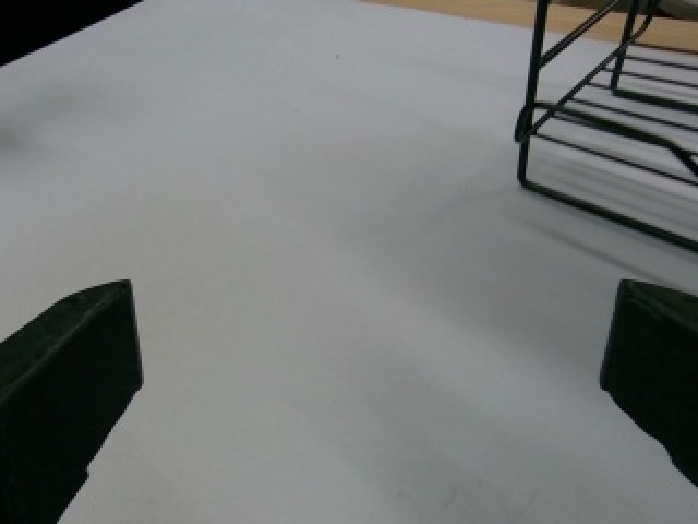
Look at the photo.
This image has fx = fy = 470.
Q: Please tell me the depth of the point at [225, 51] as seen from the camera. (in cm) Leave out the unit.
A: 43.7
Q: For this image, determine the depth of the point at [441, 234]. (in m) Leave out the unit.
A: 0.242
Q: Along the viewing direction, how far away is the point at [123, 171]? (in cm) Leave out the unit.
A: 32.4
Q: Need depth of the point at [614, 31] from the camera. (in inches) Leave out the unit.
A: 15.2
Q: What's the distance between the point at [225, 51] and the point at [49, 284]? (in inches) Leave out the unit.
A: 11.1
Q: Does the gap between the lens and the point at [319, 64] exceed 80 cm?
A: No.
